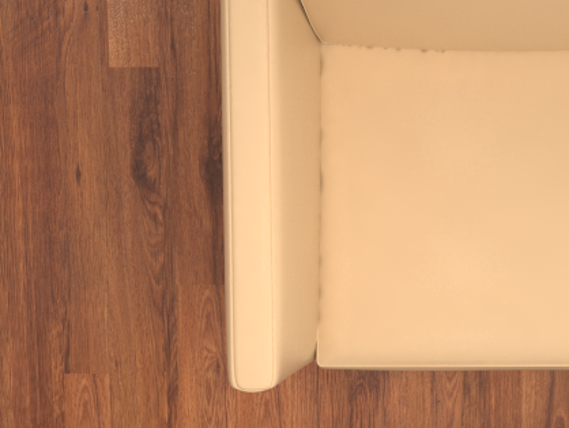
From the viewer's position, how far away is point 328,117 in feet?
7.33

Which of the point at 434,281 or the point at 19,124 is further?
the point at 19,124

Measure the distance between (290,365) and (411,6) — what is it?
0.61 meters

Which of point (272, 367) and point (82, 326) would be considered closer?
point (272, 367)

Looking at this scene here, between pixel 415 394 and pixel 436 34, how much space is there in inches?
33.8

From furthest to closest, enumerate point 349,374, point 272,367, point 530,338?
1. point 349,374
2. point 530,338
3. point 272,367

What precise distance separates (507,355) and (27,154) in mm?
1142

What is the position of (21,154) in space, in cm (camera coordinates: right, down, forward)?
(-57, -12, 267)

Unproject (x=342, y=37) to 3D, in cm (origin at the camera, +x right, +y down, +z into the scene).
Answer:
(10, -31, 218)

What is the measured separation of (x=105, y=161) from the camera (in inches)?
105

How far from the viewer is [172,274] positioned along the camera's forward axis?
264 centimetres

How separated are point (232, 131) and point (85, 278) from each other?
0.92 metres

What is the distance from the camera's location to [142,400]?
264cm

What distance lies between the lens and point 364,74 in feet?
7.32

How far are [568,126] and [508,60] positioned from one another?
0.52 ft

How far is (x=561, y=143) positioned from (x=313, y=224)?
47cm

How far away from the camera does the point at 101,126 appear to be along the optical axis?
8.72ft

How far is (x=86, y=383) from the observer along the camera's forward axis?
8.67ft

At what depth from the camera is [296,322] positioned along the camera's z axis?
196cm

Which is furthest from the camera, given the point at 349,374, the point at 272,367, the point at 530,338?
the point at 349,374

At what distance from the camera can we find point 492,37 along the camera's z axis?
6.87 feet

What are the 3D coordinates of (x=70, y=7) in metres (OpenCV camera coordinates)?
(-0.45, -0.43, 2.67)
